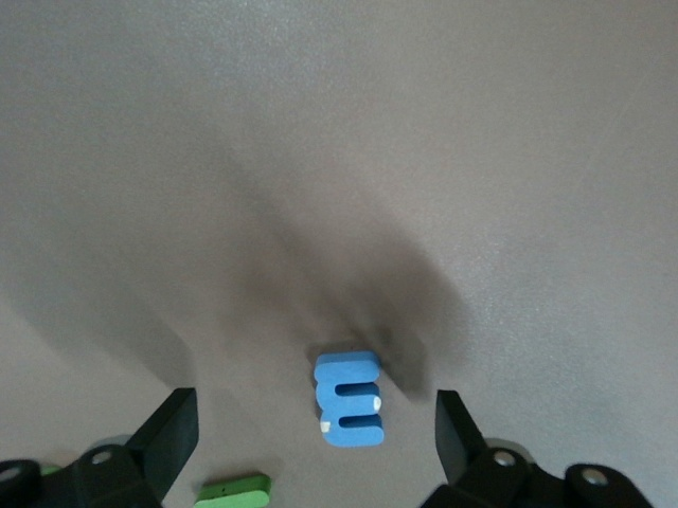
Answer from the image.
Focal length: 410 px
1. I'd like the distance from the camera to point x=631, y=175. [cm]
approximately 13.9 cm
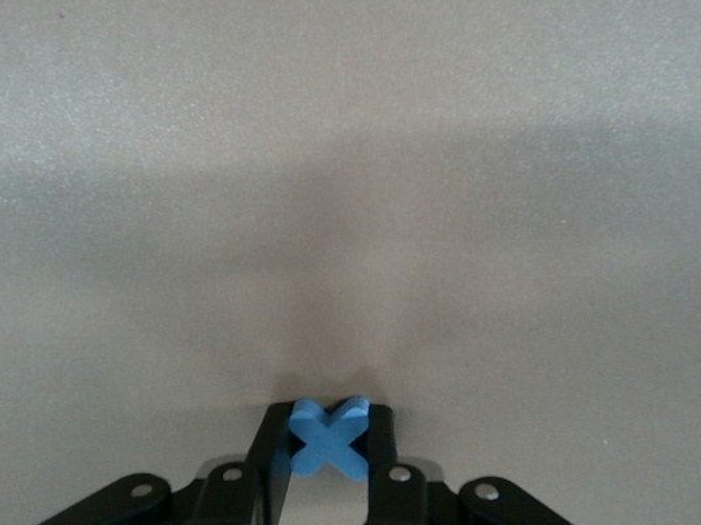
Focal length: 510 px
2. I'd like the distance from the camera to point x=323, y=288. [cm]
approximately 14.7 cm
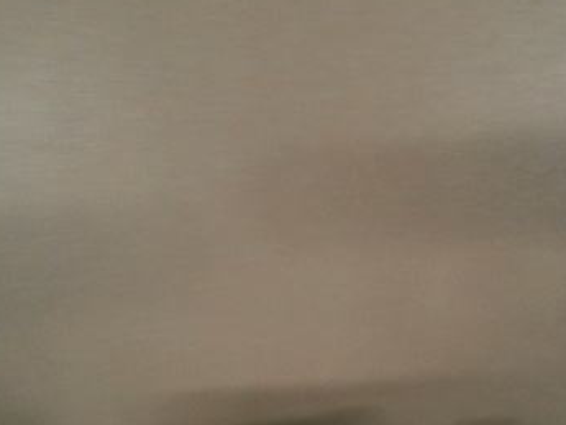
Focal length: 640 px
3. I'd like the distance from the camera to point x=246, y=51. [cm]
approximately 18.3 cm
